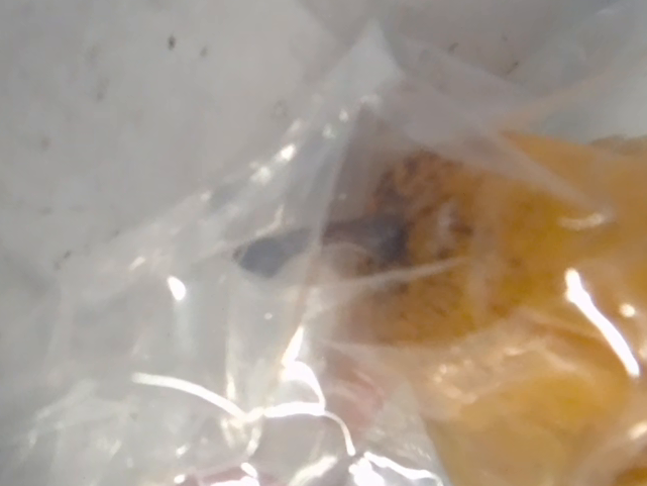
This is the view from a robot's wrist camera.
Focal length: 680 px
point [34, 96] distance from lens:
5.9 cm
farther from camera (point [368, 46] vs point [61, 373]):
point [368, 46]
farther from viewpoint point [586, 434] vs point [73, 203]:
point [586, 434]
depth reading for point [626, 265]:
9.4 cm
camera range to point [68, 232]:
6.7 cm
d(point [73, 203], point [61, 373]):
1.9 cm
